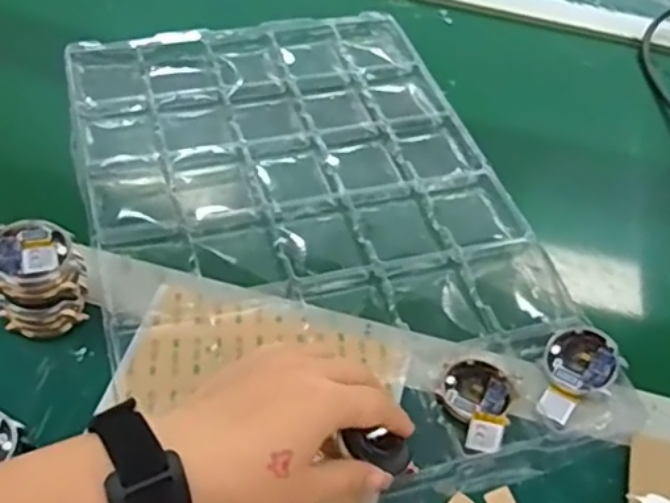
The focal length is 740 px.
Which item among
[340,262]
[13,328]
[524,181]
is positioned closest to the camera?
[13,328]

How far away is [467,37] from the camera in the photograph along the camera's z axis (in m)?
0.710

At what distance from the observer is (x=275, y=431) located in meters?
0.345

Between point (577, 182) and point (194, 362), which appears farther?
point (577, 182)

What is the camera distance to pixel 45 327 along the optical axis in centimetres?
44.4

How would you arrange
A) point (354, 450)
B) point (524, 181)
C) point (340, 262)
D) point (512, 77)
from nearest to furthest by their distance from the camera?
1. point (354, 450)
2. point (340, 262)
3. point (524, 181)
4. point (512, 77)

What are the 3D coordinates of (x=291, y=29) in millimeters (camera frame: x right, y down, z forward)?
(-40, -204, 681)

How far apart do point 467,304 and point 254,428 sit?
20.0cm

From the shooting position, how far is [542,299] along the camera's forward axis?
495 millimetres

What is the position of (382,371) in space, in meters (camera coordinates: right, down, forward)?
(0.029, 0.075, 0.461)

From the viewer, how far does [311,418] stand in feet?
1.155

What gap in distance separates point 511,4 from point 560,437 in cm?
47.6

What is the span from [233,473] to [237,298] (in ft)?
0.544

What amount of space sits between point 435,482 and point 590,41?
483 mm

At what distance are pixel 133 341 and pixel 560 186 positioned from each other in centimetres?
35.8

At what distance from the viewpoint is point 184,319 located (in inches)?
18.64

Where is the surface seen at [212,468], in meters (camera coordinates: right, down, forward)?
(-0.055, 0.098, 0.334)

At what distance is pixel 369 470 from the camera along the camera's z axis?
387 mm

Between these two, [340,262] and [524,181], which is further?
[524,181]

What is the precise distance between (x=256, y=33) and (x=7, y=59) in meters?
0.260

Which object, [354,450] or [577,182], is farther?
[577,182]

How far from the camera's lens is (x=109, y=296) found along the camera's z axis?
472 millimetres

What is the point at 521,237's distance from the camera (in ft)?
1.752
